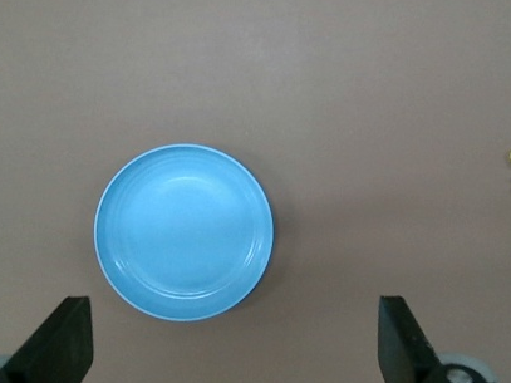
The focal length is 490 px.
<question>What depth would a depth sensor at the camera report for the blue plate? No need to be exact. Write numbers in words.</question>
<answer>fifty-six centimetres</answer>
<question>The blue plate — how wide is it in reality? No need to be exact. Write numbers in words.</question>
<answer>twenty centimetres</answer>
